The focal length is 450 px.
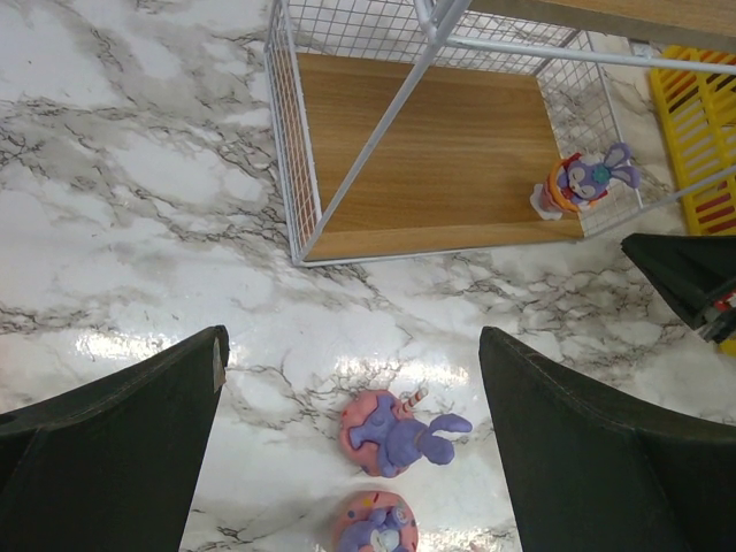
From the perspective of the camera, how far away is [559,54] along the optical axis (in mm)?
162

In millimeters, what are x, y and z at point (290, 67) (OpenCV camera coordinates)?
(-63, -169, 352)

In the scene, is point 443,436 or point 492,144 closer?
point 443,436

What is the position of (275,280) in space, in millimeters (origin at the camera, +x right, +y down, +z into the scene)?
(-74, -1, 349)

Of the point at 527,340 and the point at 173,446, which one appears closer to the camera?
the point at 173,446

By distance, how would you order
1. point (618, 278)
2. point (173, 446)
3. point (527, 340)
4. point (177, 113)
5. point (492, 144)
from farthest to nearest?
point (618, 278) → point (492, 144) → point (527, 340) → point (177, 113) → point (173, 446)

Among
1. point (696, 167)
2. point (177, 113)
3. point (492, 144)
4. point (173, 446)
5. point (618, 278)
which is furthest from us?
point (696, 167)

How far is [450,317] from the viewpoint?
1.289 feet

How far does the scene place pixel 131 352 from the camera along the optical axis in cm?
30.3

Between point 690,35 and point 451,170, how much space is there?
248 millimetres

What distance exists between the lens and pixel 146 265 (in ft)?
1.05

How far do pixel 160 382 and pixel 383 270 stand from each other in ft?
0.94

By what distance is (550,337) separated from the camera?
424 millimetres

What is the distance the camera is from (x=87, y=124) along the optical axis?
0.33 metres

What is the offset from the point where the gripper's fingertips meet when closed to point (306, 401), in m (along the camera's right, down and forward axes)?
(-0.042, 0.071, 0.185)

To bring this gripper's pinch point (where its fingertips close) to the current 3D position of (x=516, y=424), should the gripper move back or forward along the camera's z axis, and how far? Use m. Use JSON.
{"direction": "back", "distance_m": 0.039}

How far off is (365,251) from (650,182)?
387 mm

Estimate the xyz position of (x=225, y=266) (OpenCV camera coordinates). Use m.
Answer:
(-0.109, -0.012, 0.339)

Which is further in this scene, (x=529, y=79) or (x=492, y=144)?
(x=529, y=79)

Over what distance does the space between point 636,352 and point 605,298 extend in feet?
0.21

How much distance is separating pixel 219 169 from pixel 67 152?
10.5 centimetres

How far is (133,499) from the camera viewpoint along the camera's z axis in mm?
94

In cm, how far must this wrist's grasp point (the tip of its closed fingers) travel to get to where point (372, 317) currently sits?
21.9

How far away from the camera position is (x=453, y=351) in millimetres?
386

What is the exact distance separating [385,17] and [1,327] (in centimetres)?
42.5

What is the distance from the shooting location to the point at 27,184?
307 millimetres

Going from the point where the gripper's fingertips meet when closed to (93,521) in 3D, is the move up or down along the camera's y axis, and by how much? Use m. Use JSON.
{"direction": "down", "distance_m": 0.025}
